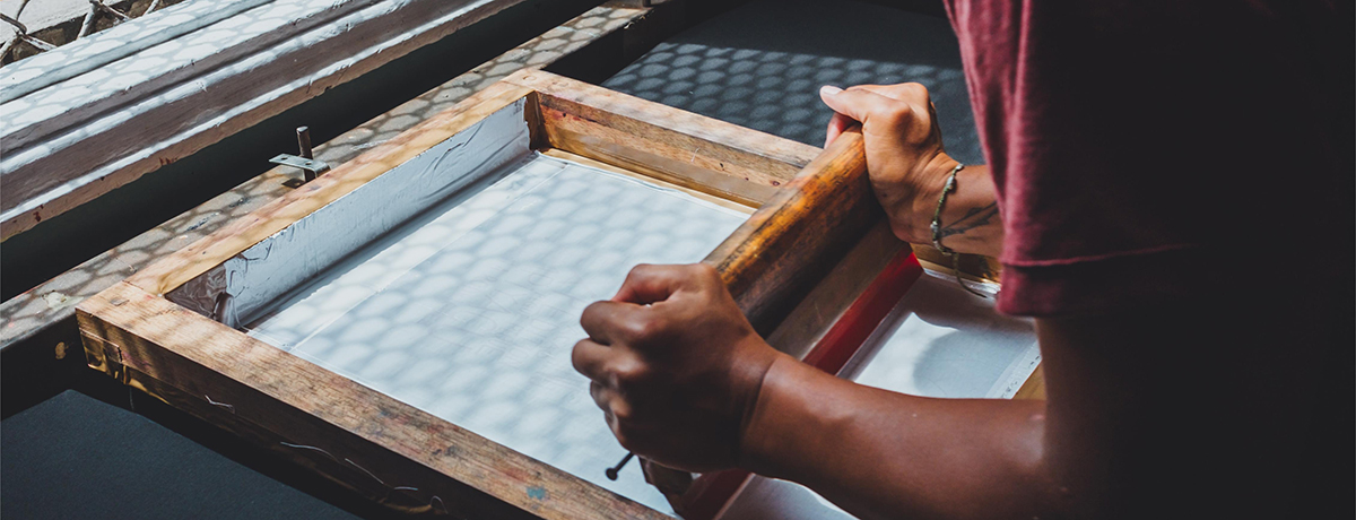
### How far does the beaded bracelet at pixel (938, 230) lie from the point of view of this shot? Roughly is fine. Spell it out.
seven hundred four millimetres

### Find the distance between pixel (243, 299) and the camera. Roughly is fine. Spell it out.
six hundred ninety-eight millimetres

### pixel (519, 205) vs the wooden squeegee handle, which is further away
pixel (519, 205)

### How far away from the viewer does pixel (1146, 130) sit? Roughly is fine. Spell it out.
three hundred ninety-nine millimetres

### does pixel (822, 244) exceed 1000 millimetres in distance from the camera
no

